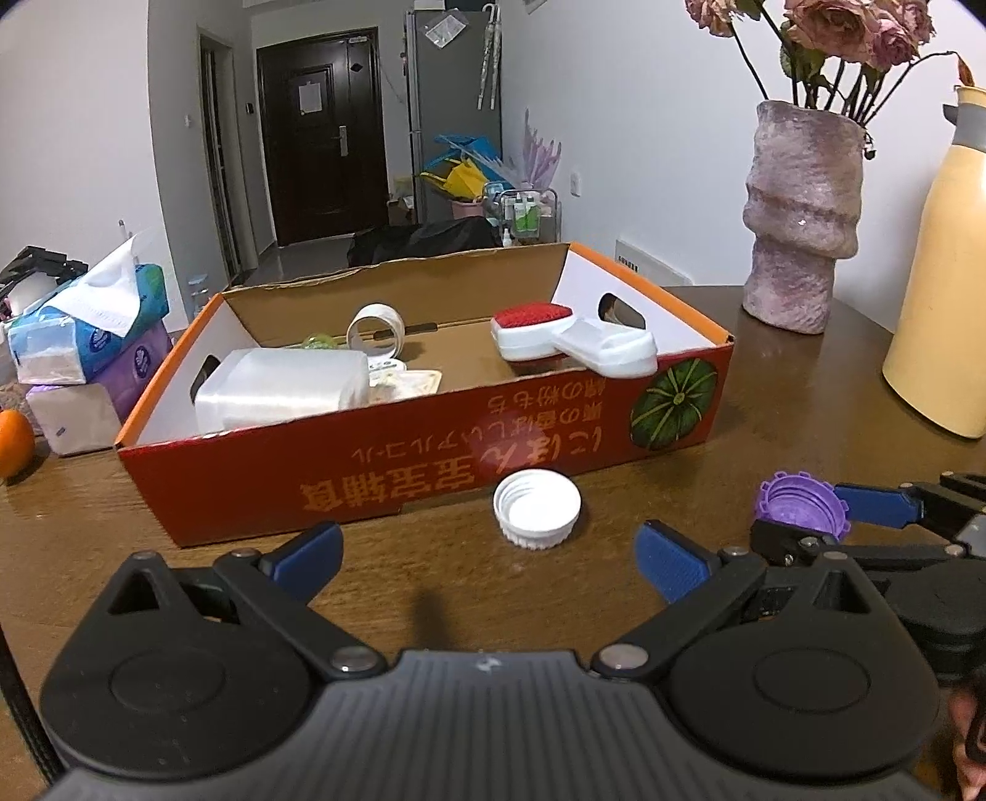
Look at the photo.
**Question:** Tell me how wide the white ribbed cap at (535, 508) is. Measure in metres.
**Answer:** Something like 0.041 metres.

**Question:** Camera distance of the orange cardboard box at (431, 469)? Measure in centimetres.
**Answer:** Roughly 21.8 centimetres.

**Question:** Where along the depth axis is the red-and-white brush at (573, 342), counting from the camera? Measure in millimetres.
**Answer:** Close to 219 millimetres.

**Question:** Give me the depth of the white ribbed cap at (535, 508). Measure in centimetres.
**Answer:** 21.4 centimetres.

